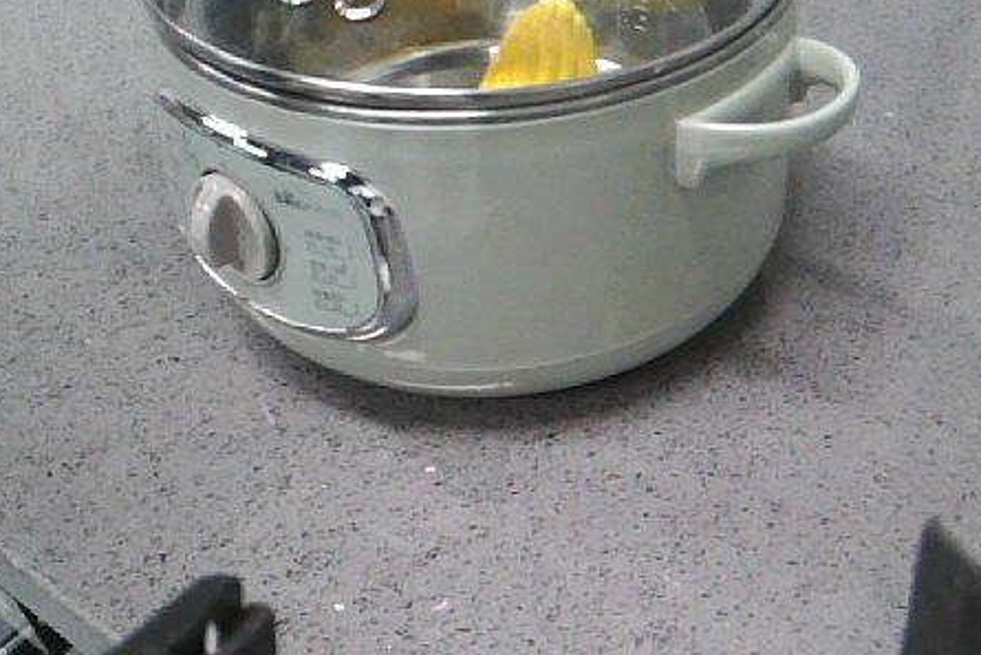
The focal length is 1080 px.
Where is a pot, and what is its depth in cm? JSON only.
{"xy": [444, 228], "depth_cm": 34.4}
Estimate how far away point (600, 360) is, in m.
0.394
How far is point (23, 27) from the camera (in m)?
0.674
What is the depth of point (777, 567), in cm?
36.2
